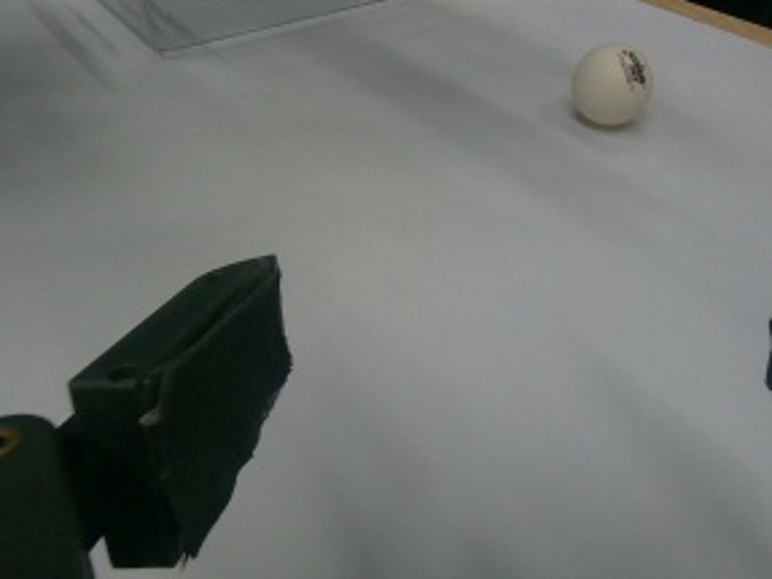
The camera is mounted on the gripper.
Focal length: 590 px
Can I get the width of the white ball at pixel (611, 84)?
Approximately 3.7cm.
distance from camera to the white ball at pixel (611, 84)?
Somewhere near 27.7cm.
